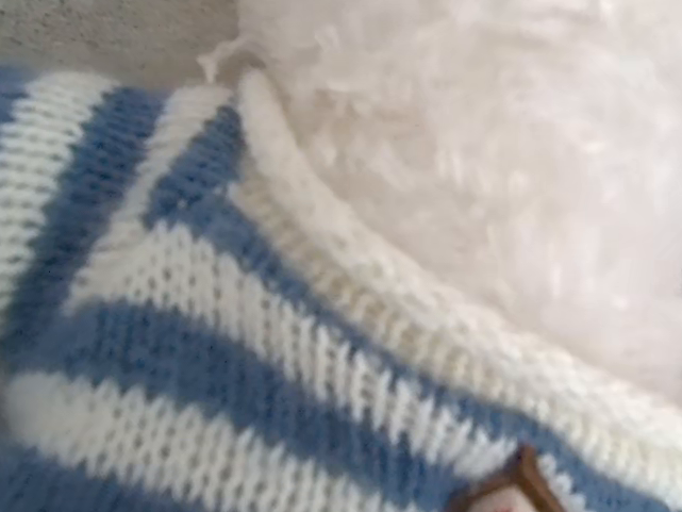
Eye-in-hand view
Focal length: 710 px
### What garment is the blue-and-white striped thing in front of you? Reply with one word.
Sweater

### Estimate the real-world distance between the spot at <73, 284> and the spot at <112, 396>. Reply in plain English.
Approximately 1.5 centimeters.

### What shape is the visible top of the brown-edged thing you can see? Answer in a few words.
A pointed peak

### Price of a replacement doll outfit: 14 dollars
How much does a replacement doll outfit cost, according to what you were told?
A replacement doll outfit costs 14 dollars.

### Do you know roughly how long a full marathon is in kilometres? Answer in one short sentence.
A full marathon is about 42 kilometres long.

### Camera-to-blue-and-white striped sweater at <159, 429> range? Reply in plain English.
Close to 8.1 centimeters.

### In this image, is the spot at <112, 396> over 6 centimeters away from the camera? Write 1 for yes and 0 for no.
1

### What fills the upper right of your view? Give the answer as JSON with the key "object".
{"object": "fluffy whitish fur"}

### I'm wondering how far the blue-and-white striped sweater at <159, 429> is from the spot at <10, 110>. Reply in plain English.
Looks like 4.2 centimeters.

